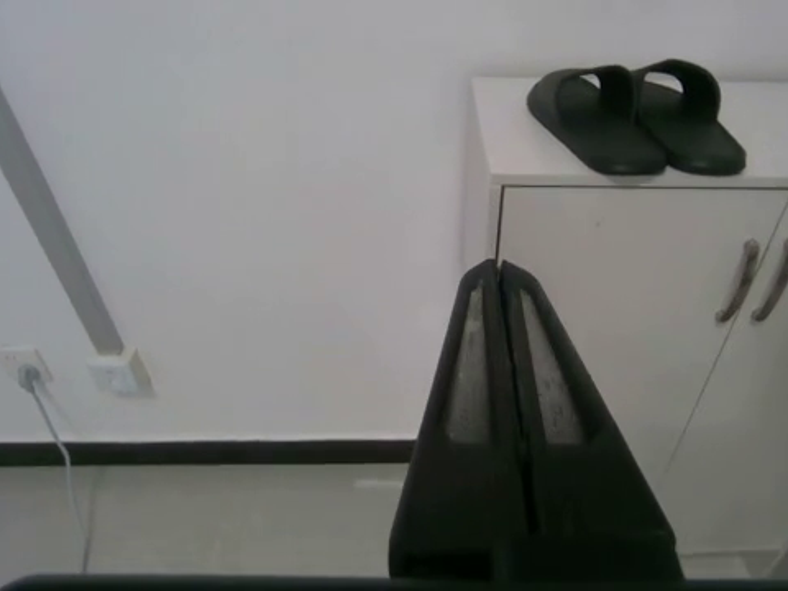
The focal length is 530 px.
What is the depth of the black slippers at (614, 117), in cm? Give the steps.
True size ≈ 15.2 cm
Opposite edges: (536, 117), (716, 117)
Apparent size = 716 − 536 = 180 px
Distance = focal length × true size ÷ apparent size = 530 × 15.2 ÷ 180 = 44.8 cm
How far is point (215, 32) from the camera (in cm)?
54.4
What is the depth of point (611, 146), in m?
0.39
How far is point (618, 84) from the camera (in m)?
0.45
